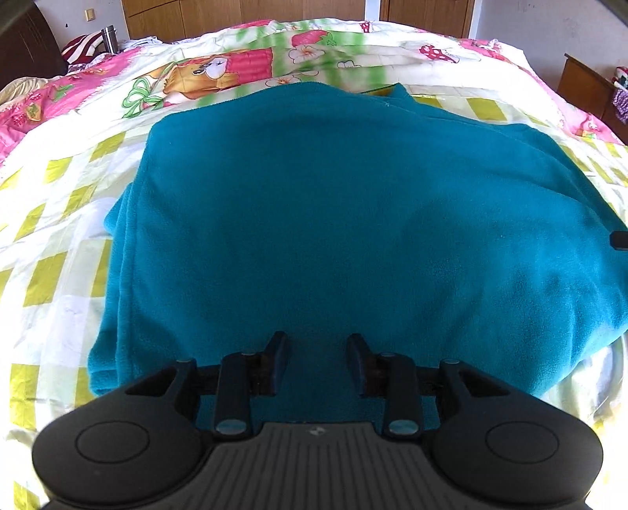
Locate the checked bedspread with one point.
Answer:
(59, 204)

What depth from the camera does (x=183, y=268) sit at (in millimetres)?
148

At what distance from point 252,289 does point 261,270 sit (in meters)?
0.011

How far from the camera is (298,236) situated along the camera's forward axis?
15.7 centimetres

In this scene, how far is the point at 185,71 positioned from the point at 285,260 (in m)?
0.442

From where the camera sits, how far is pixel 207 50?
528 mm

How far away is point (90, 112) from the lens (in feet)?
1.080

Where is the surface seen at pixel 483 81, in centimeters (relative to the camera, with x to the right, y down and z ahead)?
(29.5, -33.6, 37.2)

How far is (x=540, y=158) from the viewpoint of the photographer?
19.7cm

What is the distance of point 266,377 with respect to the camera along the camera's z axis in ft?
0.310

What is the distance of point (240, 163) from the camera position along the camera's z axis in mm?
176

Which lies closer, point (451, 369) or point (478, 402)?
point (478, 402)

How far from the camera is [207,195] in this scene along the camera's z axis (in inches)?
6.59

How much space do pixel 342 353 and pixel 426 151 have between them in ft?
0.484

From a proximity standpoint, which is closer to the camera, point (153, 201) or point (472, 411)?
point (472, 411)

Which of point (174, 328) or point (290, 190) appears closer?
point (174, 328)

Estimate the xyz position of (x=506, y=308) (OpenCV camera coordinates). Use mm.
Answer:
(107, 21, 139)

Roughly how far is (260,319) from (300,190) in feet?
0.258
